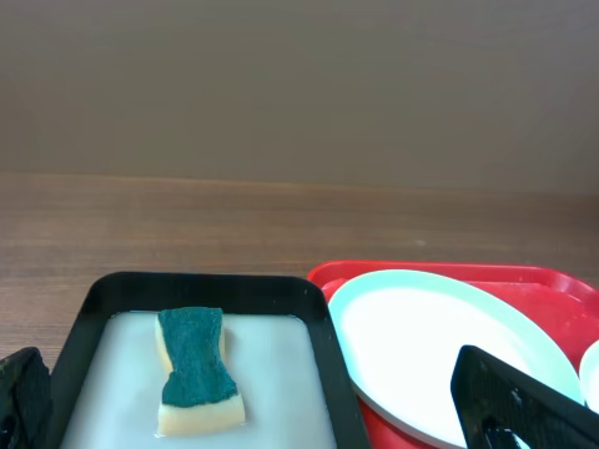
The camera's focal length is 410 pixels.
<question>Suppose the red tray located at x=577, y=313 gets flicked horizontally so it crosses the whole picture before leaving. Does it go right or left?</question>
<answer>Left</answer>
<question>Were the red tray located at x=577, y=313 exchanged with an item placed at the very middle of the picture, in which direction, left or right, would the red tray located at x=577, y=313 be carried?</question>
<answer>Left</answer>
